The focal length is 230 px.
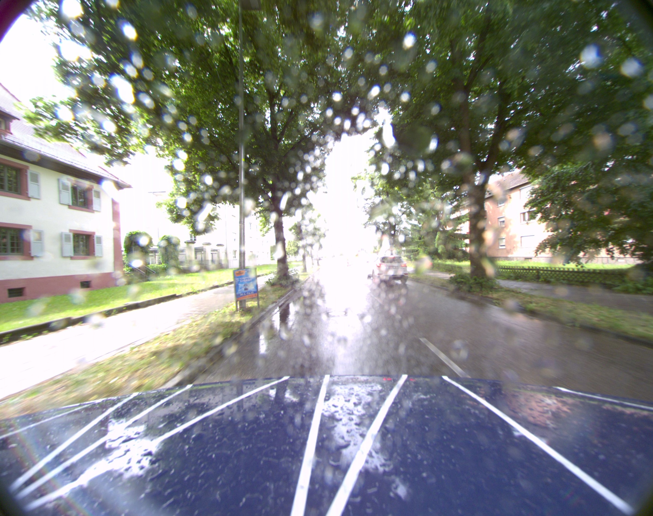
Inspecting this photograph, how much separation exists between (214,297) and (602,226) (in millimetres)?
20897

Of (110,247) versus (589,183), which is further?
(110,247)

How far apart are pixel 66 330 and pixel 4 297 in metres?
10.2

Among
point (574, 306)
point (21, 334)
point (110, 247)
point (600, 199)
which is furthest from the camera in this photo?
point (110, 247)

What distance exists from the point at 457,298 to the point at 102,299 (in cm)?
1480

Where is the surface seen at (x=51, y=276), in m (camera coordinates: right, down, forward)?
(-14.92, 0.83, 12.38)

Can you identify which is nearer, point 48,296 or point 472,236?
point 472,236

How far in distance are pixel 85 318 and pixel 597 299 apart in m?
15.5

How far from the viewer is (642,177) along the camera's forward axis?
9463 mm

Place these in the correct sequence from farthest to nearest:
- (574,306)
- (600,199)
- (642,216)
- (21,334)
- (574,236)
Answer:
(574,236) → (600,199) → (642,216) → (574,306) → (21,334)

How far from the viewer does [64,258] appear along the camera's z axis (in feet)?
42.4

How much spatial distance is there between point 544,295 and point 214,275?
2324 centimetres

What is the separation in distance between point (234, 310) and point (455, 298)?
8.54 meters

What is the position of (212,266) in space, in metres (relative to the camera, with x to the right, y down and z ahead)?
(-14.46, 0.78, 28.84)

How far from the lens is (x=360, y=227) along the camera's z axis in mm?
22289

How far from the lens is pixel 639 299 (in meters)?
6.95

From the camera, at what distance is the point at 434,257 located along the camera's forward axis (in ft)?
103

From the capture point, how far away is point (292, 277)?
1178cm

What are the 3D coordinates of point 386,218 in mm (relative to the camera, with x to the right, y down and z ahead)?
(5847, -4207, 22720)

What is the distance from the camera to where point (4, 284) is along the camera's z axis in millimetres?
10528

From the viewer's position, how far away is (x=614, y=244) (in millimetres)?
11917

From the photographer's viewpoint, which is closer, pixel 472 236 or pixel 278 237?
pixel 472 236

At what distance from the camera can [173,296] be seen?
1046 centimetres
